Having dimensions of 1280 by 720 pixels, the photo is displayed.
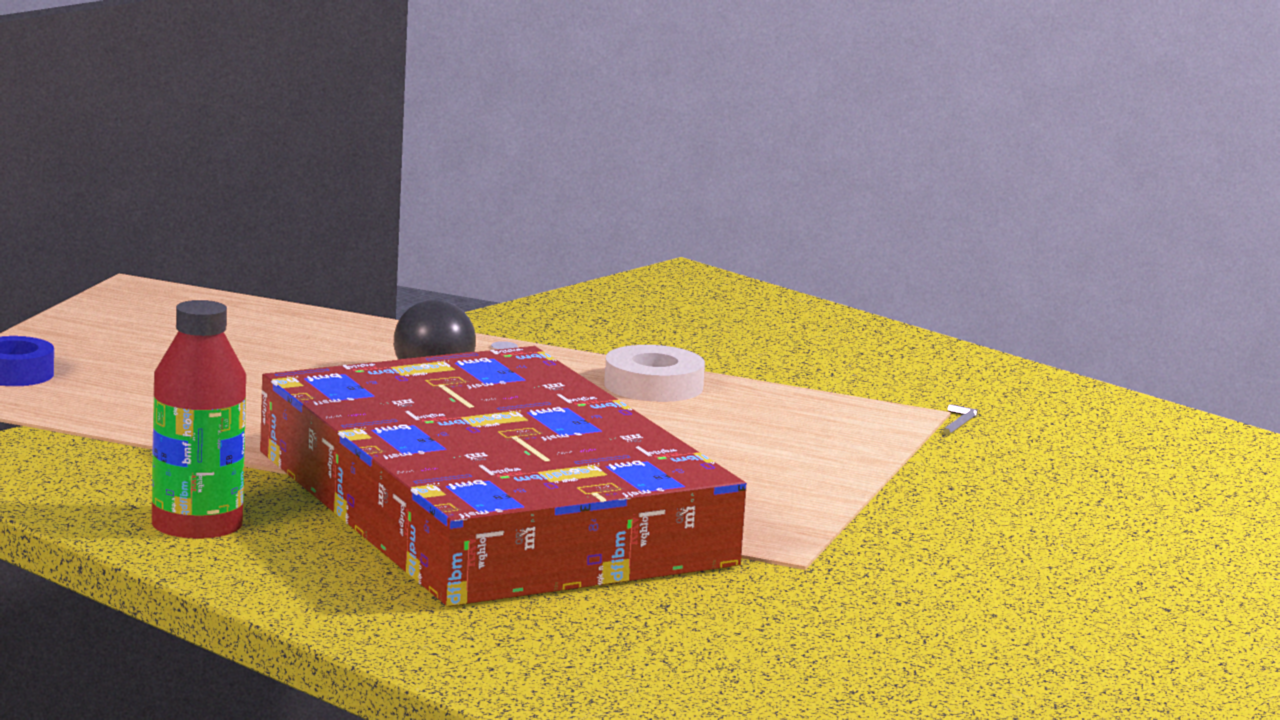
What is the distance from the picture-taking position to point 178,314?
201.7 cm

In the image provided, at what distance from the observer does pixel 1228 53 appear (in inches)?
173.46

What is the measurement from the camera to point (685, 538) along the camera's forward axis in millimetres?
2018

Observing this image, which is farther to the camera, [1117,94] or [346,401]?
[1117,94]

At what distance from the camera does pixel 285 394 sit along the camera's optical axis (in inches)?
84.18

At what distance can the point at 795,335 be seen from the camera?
2.506 meters

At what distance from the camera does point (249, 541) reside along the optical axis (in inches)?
80.33

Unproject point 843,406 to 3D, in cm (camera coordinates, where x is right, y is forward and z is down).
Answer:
(14.0, 234.7, 3.2)

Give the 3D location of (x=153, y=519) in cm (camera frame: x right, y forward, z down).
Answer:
(-29.2, 205.2, 9.6)

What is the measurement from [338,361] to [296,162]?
0.462 meters

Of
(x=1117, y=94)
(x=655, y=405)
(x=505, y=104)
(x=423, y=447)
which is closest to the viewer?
(x=423, y=447)

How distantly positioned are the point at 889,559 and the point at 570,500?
218mm

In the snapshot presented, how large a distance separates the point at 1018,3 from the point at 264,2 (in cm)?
193.8

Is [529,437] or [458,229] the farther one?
[458,229]

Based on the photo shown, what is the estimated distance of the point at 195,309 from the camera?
2.019m

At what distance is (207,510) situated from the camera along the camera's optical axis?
203.5cm

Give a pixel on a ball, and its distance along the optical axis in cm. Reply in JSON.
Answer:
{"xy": [433, 331], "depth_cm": 231.2}

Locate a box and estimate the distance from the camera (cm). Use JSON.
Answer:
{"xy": [500, 473], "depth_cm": 201.6}

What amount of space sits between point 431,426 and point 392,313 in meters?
0.852
